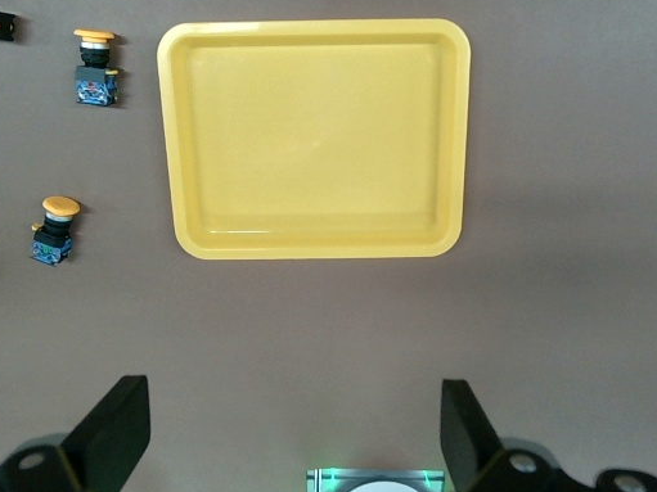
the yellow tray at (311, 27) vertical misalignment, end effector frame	0.209 m up
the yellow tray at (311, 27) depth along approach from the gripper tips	0.393 m
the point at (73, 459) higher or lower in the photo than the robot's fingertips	lower
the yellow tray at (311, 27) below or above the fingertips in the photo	above
